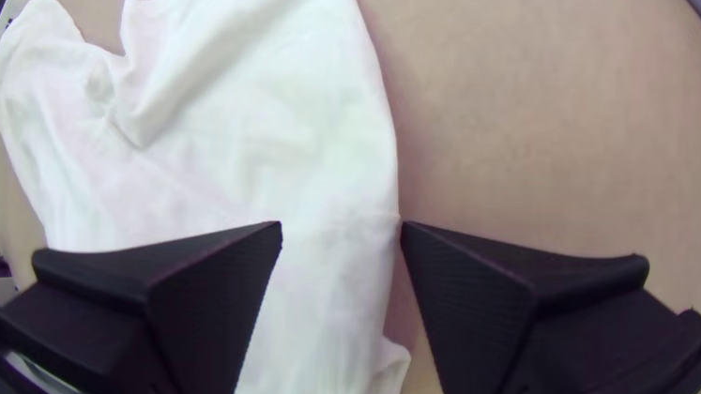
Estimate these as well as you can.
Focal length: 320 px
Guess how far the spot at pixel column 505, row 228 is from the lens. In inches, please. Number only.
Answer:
5.2
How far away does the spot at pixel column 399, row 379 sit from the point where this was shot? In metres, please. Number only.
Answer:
0.139
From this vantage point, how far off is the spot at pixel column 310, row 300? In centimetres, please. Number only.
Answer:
13.5
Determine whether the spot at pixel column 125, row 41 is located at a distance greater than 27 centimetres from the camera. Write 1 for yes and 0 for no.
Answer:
0
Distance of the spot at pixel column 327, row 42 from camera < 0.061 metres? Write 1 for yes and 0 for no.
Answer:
0
